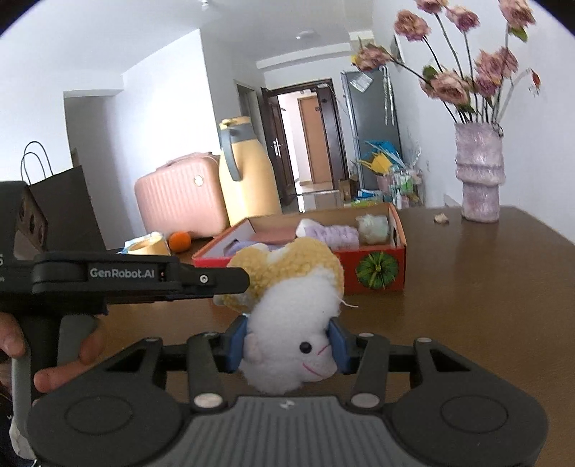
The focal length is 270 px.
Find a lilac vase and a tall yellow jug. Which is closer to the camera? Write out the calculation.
Lilac vase: at (480, 143), depth ≈ 44.7 cm
Tall yellow jug: at (246, 171), depth ≈ 60.6 cm
Comparison: 44.7 < 60.6
Answer: lilac vase
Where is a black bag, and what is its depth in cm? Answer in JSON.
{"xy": [63, 198], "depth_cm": 48.5}
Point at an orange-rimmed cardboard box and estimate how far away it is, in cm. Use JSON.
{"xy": [326, 216], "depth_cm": 56.2}
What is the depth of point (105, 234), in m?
3.78
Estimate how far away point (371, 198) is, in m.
2.89
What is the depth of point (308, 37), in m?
3.03
